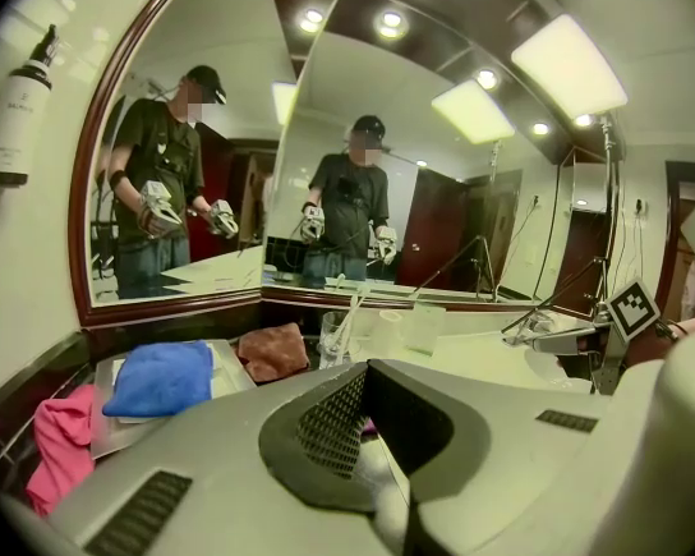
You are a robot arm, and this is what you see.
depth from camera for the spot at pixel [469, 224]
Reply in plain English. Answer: The distance from the camera to the spot at pixel [469, 224] is 190.6 cm.
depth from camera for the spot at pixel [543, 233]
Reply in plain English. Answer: The distance from the camera to the spot at pixel [543, 233] is 103.1 cm.
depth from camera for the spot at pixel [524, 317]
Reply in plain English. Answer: The distance from the camera to the spot at pixel [524, 317] is 62.9 cm.
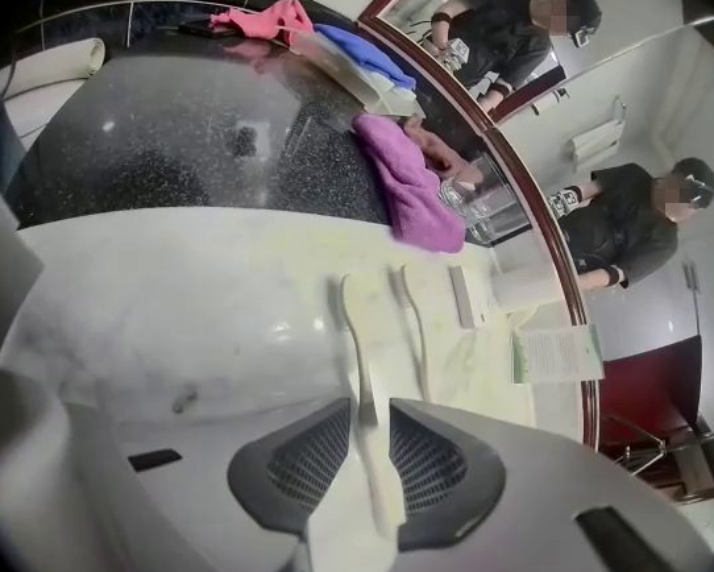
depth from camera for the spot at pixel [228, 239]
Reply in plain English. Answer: The distance from the camera to the spot at pixel [228, 239] is 10.2 cm.
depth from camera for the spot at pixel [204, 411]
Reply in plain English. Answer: The distance from the camera to the spot at pixel [204, 411] is 6.9 cm.
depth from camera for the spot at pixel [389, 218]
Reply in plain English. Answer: The distance from the camera to the spot at pixel [389, 218] is 18.8 cm.
